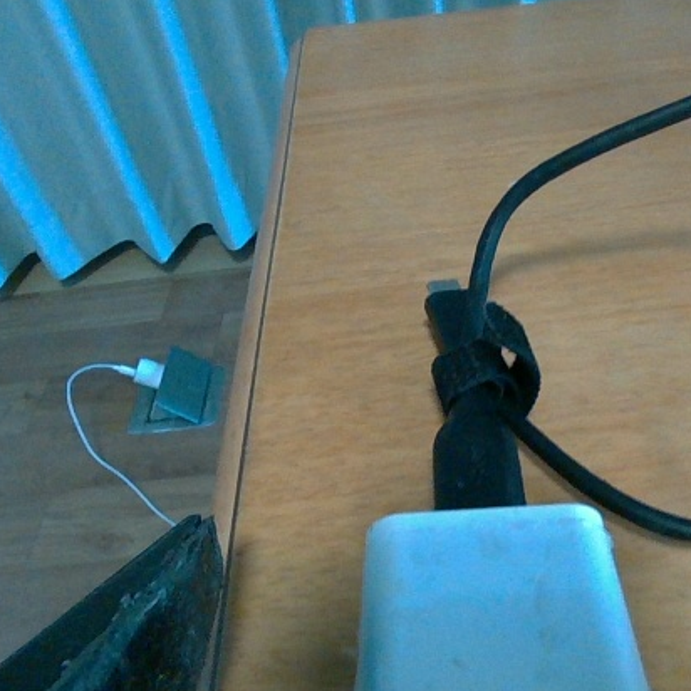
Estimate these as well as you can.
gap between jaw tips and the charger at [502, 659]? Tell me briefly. From the end effector fingertips to the charger at [502, 659] it is 2.0 cm.
